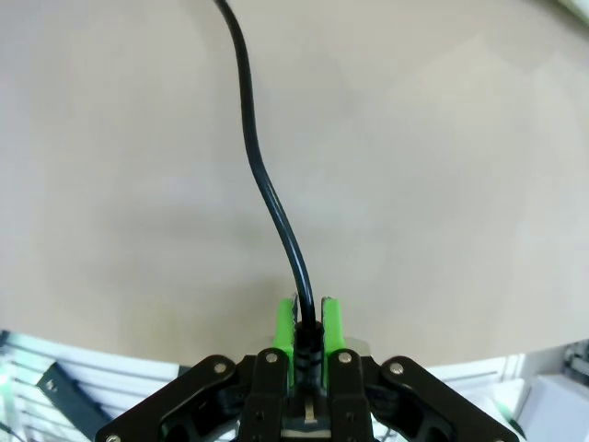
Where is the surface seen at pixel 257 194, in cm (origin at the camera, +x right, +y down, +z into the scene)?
(-2.6, -2.4, 22.8)

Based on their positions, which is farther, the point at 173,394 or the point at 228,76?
the point at 228,76

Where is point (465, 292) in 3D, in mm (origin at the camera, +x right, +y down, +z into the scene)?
(145, 54, 256)

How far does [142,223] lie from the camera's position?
0.218 metres

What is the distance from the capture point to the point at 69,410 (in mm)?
338

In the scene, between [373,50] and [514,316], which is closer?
[373,50]

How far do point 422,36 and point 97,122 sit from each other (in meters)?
0.271

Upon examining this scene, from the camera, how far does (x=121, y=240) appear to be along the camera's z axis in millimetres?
217

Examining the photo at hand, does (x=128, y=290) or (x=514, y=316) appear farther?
(x=514, y=316)

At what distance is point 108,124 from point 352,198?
0.617ft

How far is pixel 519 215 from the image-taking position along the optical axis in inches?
10.26

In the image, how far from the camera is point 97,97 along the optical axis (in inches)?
8.13

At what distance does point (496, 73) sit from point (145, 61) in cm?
30.4

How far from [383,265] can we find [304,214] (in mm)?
71

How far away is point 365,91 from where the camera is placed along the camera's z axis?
0.234m

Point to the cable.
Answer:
(268, 193)

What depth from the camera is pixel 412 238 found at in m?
0.246

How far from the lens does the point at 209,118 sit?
8.67 inches
